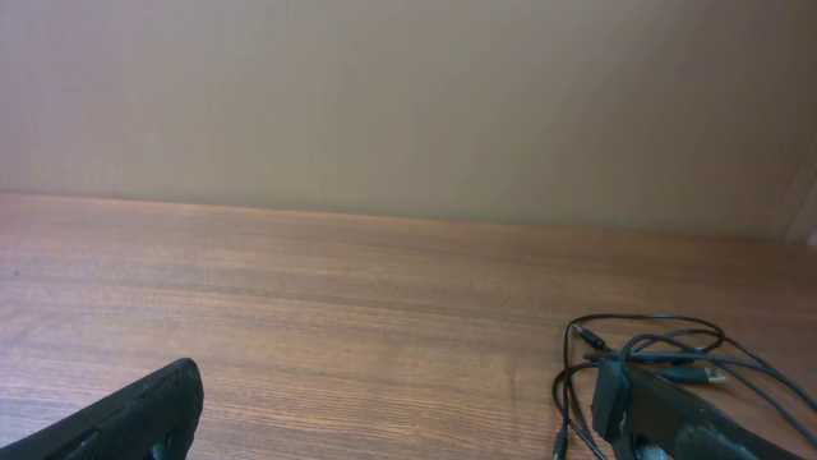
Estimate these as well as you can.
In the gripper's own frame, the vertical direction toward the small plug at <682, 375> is down.
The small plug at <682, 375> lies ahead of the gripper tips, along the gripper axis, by 19.5cm.
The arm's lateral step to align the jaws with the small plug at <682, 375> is 23.4cm right.
